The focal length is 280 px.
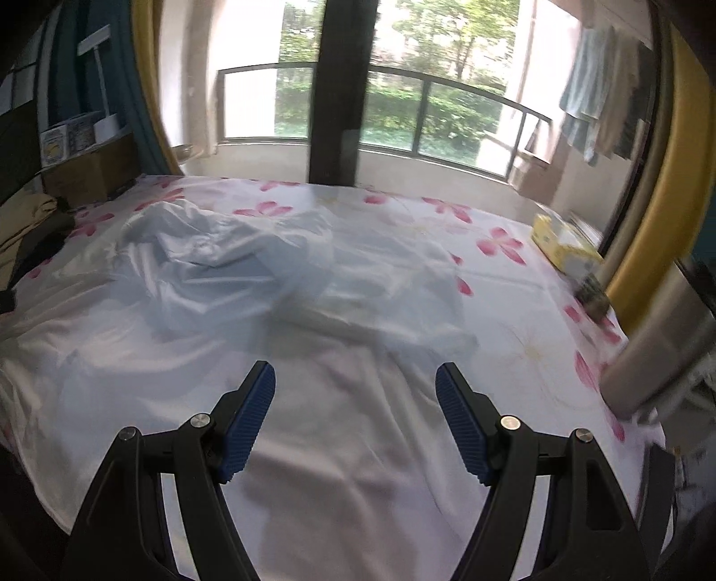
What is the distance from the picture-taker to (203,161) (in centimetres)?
174.6

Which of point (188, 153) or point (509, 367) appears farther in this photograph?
point (188, 153)

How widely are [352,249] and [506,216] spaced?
1.99 metres

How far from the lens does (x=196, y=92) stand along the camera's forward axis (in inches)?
51.38

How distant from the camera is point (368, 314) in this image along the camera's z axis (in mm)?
234

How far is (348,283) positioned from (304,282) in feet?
0.15

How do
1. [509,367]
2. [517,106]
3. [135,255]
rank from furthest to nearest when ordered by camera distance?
[517,106] → [135,255] → [509,367]

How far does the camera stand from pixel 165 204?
28.1 centimetres

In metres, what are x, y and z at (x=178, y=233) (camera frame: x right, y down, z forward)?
(-0.208, -0.074, 0.267)

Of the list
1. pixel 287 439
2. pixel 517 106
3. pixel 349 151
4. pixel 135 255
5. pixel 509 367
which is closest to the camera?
pixel 287 439

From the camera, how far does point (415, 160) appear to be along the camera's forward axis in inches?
65.84

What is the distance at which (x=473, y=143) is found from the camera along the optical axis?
5.354 feet

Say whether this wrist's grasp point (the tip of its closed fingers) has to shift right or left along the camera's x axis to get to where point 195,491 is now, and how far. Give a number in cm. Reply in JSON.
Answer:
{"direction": "left", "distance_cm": 3.9}

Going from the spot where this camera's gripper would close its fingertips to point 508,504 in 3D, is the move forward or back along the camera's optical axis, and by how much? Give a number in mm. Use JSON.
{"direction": "back", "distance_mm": 87}

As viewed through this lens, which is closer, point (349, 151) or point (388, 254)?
point (388, 254)

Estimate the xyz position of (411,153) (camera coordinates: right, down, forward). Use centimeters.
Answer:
(38.8, -100.9, 173.5)

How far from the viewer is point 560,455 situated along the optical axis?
0.06 m

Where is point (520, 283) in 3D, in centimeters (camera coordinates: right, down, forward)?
(20.5, -1.7, 30.3)

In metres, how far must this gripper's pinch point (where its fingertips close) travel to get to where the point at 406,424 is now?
0.07

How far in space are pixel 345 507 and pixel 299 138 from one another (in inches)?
82.60

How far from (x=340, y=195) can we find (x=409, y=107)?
158.3 cm

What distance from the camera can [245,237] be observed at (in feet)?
0.81

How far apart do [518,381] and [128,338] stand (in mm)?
356

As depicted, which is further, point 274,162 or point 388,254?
point 274,162

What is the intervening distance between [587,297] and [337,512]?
1.237 ft

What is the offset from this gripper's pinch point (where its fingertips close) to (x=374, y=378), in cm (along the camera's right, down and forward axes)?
(1.2, 2.2, 6.3)

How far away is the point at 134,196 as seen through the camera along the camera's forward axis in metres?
0.41
